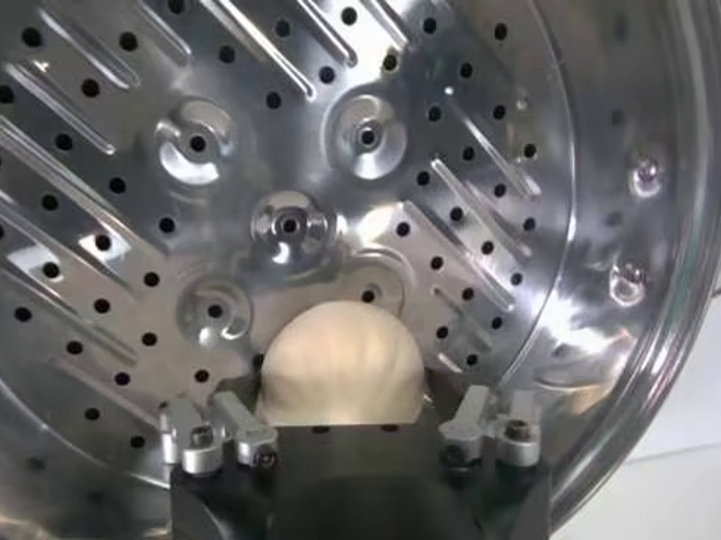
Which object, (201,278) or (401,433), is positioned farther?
(201,278)

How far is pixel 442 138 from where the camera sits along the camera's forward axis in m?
0.217

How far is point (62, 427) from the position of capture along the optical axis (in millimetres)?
199

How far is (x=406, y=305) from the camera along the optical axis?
0.231 m

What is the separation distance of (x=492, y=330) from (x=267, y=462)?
147 millimetres

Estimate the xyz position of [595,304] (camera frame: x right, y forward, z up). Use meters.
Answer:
(0.106, 0.224, -0.016)

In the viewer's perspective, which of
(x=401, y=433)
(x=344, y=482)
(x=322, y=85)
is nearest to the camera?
(x=344, y=482)

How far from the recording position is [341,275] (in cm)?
22.0

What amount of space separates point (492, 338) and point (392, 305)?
0.064m

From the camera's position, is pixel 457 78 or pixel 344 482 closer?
pixel 344 482

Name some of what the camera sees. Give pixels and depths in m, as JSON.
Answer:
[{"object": "perforated tray", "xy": [156, 220], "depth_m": 0.194}]

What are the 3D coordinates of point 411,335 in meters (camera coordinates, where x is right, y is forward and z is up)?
(0.025, 0.244, -0.033)

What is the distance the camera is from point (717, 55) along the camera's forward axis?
168 mm

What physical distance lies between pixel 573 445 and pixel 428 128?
16.5 cm

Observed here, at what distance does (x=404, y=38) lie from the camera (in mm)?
201

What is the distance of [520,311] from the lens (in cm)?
24.3

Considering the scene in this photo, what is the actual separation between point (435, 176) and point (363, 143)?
3.6 cm

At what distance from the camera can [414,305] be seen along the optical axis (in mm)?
232
